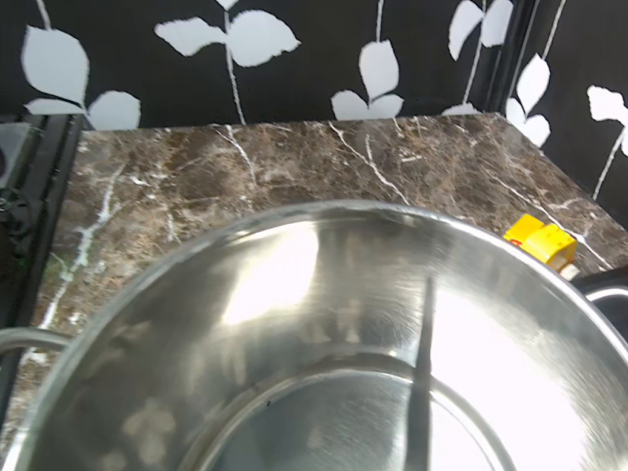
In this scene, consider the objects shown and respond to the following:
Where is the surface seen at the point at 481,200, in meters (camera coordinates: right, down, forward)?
(0.246, -0.048, 0.561)

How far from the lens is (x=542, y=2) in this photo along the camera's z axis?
674mm

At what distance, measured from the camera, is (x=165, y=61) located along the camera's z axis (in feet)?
2.234

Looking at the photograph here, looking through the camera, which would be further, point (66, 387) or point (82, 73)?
point (82, 73)

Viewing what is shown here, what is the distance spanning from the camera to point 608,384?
7.24 inches

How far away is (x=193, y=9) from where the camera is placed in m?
0.648

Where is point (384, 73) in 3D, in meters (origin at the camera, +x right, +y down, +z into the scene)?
(0.133, -0.272, 0.746)

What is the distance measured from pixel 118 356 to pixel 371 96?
0.662 m

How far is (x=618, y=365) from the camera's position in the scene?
0.585 ft

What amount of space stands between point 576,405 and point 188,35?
2.195ft

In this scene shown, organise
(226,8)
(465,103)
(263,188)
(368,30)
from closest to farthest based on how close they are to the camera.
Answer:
(263,188), (226,8), (368,30), (465,103)

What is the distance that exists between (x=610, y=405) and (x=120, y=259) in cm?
45.8

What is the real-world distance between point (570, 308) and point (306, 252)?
0.541 ft

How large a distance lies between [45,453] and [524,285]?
0.237m

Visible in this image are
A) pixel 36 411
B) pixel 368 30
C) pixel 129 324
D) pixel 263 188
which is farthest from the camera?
pixel 368 30

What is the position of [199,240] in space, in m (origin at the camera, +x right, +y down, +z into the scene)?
(-0.058, 0.004, 0.236)

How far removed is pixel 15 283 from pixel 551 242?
526 mm

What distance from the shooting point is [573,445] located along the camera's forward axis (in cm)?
20.6

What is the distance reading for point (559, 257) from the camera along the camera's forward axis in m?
0.398

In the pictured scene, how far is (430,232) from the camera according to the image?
10.17 inches

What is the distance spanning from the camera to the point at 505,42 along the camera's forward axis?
0.745 m

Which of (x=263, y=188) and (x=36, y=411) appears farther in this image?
(x=263, y=188)
